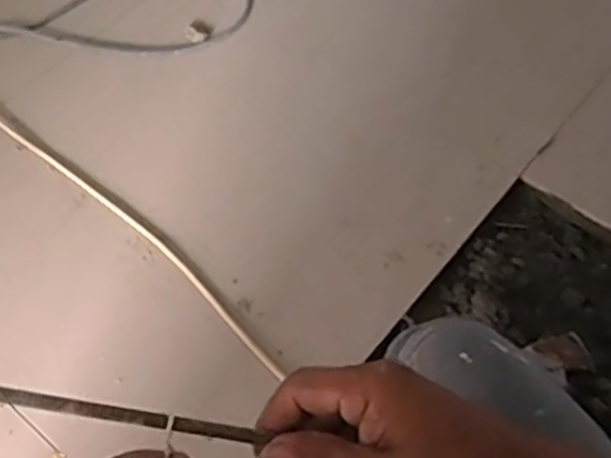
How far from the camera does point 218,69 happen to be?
41.03 inches

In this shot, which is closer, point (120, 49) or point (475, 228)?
point (475, 228)

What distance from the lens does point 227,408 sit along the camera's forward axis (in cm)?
80.0

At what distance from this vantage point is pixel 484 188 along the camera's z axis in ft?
3.079

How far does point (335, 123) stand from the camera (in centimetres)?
104.0

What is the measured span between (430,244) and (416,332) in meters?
0.281

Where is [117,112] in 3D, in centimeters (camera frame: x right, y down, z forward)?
(-24.6, -15.3, 98.2)

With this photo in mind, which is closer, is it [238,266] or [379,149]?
[238,266]

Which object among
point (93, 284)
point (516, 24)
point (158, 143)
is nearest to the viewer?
point (93, 284)

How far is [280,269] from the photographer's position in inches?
34.12

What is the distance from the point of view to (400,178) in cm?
94.8

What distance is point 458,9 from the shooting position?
1.147 meters

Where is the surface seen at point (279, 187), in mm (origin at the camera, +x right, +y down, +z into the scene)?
(-33, -52, 947)

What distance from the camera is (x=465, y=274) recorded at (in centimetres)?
90.1

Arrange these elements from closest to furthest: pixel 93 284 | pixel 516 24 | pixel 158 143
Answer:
pixel 93 284 → pixel 158 143 → pixel 516 24

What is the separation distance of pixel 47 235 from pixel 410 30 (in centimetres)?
60.8

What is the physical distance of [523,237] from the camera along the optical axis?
935mm

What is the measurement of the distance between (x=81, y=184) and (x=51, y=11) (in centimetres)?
35.9

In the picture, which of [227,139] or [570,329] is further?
[227,139]

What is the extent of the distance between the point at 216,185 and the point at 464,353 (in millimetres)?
422

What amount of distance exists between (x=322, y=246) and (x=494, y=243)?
205mm

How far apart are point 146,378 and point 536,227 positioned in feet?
1.611

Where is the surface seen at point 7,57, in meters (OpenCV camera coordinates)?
(-0.414, -0.239, 1.030)
